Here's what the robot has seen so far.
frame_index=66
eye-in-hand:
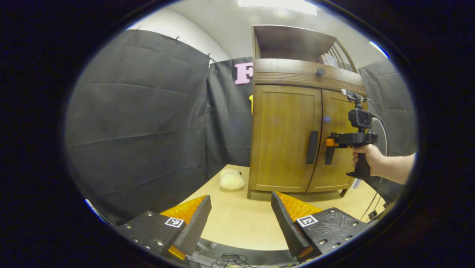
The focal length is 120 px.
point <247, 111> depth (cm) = 112
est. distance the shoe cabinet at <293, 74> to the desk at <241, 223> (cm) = 72
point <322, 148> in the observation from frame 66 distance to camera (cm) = 37
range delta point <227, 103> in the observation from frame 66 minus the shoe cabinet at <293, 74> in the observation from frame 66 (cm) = 83
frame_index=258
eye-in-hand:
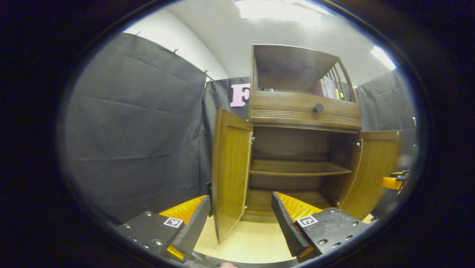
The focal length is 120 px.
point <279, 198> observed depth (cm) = 12
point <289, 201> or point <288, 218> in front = point <288, 218>
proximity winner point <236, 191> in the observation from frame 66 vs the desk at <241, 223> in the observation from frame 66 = desk at <241, 223> in the observation from frame 66
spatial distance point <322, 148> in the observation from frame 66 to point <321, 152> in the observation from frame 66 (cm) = 2
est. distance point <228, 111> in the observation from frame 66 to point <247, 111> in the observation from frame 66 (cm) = 20
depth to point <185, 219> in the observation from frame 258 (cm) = 8
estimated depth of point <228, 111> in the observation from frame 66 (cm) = 119
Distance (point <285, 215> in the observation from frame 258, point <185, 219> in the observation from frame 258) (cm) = 10
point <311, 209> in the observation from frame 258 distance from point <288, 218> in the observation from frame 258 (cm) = 3
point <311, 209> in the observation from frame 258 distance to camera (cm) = 8
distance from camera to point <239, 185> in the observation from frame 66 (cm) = 64
